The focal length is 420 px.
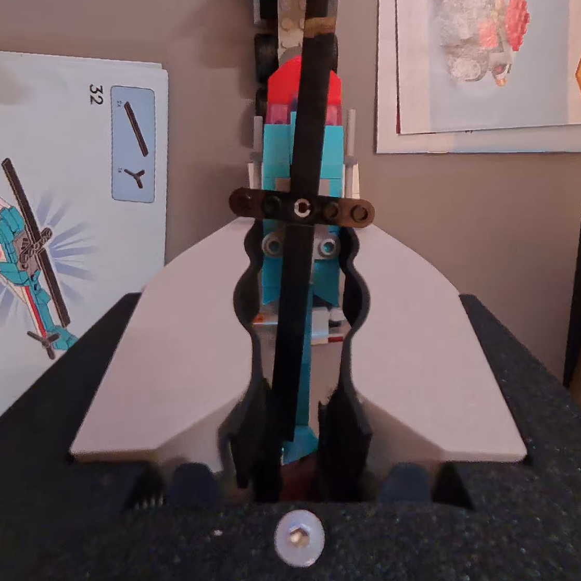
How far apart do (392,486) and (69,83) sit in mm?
225

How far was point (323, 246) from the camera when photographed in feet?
0.40

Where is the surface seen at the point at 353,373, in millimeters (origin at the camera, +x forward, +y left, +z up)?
(78, -12, -14)

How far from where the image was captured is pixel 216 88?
7.92 inches

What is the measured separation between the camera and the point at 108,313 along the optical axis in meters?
0.09

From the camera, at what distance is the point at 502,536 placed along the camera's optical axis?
5.3cm

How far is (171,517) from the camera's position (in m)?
0.06

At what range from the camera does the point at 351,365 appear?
3.06 inches

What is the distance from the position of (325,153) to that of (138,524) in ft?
0.32

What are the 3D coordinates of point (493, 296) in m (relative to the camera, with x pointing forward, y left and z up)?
(0.231, -0.114, -0.002)

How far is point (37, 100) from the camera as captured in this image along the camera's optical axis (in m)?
0.20

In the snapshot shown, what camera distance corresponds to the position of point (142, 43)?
19.5 centimetres

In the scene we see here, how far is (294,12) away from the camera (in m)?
0.17

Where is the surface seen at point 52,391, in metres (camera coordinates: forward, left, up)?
(0.076, 0.040, -0.016)
